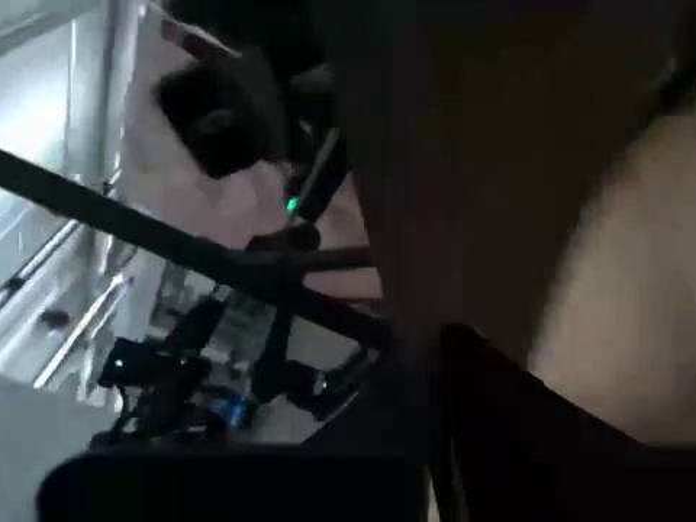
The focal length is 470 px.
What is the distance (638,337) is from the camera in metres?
0.30

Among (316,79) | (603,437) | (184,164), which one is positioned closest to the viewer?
(603,437)

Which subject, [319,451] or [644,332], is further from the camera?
[644,332]

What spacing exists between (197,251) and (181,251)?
0.02 metres

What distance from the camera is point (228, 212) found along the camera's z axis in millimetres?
2169

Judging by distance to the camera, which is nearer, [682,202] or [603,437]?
[603,437]

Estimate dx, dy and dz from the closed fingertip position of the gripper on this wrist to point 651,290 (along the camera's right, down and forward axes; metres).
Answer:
(0.189, 0.002, 0.197)

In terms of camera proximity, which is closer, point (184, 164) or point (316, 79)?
point (316, 79)

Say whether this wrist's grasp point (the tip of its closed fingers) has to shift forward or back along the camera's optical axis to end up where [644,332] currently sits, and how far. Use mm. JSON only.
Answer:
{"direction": "forward", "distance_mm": 186}

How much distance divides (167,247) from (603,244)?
0.46 metres

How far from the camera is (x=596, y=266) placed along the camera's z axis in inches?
14.49

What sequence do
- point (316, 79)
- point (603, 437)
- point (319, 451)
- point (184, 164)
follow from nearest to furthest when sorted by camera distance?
point (319, 451)
point (603, 437)
point (316, 79)
point (184, 164)

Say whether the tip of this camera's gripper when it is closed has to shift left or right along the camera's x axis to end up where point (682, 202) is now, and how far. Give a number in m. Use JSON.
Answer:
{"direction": "right", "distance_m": 0.217}

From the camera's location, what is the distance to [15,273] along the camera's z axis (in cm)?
339.3

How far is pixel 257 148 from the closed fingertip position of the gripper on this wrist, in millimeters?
223

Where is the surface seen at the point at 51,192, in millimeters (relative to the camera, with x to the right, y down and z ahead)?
(-322, -75, 543)

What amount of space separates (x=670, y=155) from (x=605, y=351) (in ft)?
0.54

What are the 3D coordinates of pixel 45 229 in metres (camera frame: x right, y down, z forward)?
(-2.120, -0.220, 3.513)

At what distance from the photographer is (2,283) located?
3.35 metres

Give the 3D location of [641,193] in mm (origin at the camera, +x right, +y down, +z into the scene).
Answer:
(237, -55, 356)

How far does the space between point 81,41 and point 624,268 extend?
11.056 feet

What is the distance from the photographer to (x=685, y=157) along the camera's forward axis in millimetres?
328

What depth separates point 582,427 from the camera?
5.8cm

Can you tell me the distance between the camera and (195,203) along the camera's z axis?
2.19 meters

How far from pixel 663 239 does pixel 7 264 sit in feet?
13.07

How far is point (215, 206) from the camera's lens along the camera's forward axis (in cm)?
217.7
